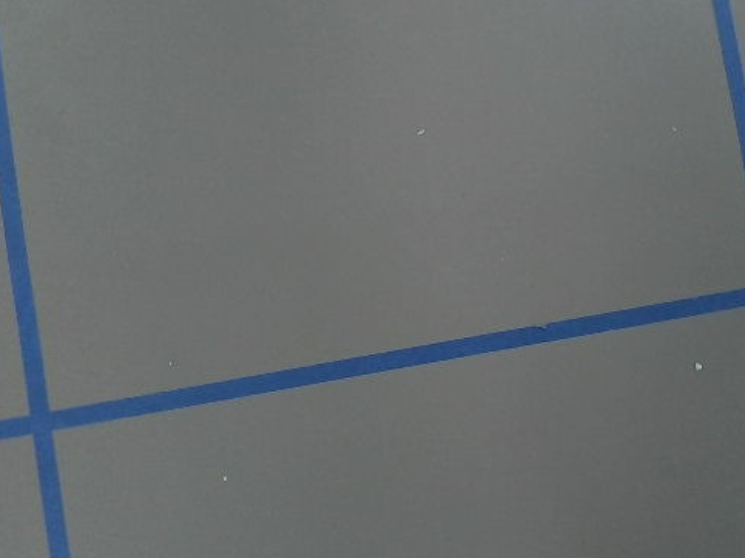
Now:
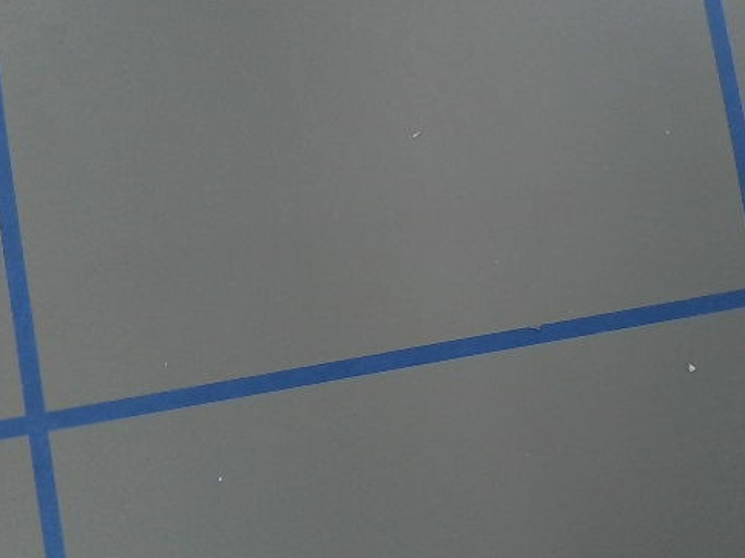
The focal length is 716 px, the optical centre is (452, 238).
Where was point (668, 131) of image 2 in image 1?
[675, 128]
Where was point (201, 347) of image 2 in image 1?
[205, 346]
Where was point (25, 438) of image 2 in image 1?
[29, 437]
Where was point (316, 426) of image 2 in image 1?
[321, 425]
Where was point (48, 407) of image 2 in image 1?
[52, 406]
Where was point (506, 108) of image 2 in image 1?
[511, 105]
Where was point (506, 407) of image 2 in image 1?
[512, 406]
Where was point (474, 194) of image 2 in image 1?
[479, 192]
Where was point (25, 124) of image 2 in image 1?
[28, 122]
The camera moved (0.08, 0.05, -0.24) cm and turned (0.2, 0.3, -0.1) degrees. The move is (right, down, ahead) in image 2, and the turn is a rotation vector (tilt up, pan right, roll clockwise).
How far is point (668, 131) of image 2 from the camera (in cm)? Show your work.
Same point in image 1: (675, 128)
Lens distortion: small
Corrected for the turn = (675, 128) rotated by (-0.2, -0.3, 0.1) degrees = (671, 131)
Parallax in x = 671 - 668 = 3 px, too small to triangulate
Depth by eye ≈ 40.7 cm
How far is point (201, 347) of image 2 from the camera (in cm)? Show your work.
Same point in image 1: (205, 346)
Lens distortion: small
Corrected for the turn = (205, 346) rotated by (-0.2, -0.3, 0.1) degrees = (200, 348)
Parallax in x = 200 - 201 = -1 px, too small to triangulate
Depth by eye ≈ 38.4 cm
